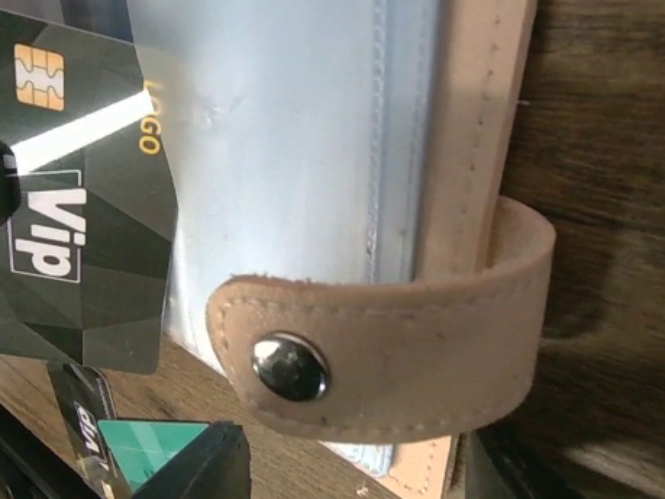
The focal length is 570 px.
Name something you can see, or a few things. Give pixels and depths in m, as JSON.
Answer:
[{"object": "black Vip card", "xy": [70, 244], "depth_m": 0.126}]

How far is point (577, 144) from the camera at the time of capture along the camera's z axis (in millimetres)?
68

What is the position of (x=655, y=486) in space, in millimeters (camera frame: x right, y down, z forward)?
(46, 33, 77)

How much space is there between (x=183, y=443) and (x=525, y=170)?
0.144m

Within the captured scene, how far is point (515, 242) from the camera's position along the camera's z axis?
0.072m

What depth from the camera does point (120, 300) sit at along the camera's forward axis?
0.440 ft

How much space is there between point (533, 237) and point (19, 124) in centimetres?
9.9

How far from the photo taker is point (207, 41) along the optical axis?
0.094 m

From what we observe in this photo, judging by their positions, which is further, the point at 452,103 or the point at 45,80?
the point at 45,80

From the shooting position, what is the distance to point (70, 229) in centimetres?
12.4

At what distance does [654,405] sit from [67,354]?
0.130 m

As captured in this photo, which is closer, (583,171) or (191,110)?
(583,171)

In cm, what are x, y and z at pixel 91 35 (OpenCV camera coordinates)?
(-4.4, -3.9, 10.3)

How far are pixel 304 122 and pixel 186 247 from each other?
0.048m

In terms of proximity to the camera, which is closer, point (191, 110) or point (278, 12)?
point (278, 12)

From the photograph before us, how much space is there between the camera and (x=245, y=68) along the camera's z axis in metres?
0.091

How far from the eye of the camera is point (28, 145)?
11.4 centimetres

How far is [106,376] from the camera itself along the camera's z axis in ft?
0.662
